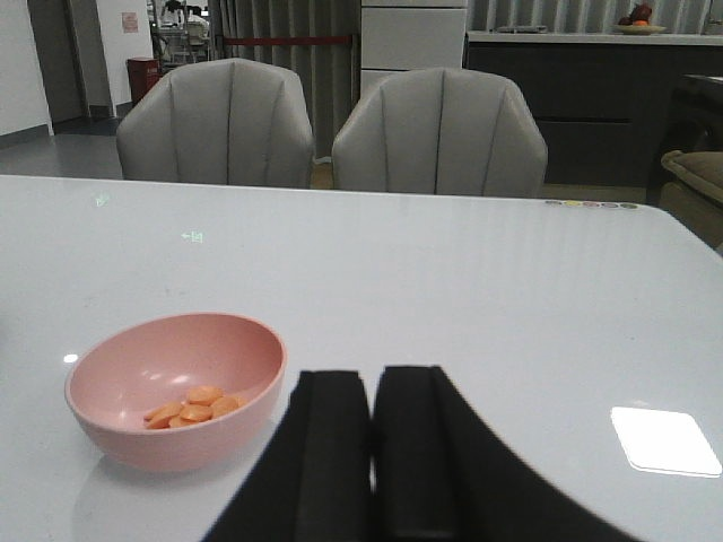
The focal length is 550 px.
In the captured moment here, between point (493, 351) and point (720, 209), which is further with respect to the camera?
point (720, 209)

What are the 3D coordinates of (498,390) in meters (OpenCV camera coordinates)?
(0.112, 0.104, 0.442)

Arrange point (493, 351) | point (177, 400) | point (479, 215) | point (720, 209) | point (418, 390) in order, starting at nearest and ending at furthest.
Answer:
point (418, 390), point (177, 400), point (493, 351), point (479, 215), point (720, 209)

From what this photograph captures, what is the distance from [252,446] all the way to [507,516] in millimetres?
337

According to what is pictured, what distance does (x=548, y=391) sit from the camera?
44.1 centimetres

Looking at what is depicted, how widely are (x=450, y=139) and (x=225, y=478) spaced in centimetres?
108.6

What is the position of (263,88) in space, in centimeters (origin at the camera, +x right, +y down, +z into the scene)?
(-23.0, -41.6, 137.0)

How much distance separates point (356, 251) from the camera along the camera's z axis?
70.0 cm

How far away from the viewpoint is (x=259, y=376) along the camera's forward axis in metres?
0.411

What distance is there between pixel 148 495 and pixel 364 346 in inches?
8.48

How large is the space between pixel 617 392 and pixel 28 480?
421 mm

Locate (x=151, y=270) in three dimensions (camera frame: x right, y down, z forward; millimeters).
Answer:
(-235, 14, 639)

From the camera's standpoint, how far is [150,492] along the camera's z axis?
1.121 ft

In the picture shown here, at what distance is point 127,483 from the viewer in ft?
1.142

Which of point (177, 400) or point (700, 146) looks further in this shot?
point (700, 146)

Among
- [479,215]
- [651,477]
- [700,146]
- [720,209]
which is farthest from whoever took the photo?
[700,146]

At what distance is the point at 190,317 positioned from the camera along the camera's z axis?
0.425 metres

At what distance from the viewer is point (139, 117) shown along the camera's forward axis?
1.337 m

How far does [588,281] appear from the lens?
0.627m

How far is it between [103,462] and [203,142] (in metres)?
1.151

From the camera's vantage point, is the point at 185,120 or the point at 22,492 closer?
the point at 22,492

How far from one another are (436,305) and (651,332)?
201 millimetres

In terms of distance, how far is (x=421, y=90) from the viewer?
1315mm
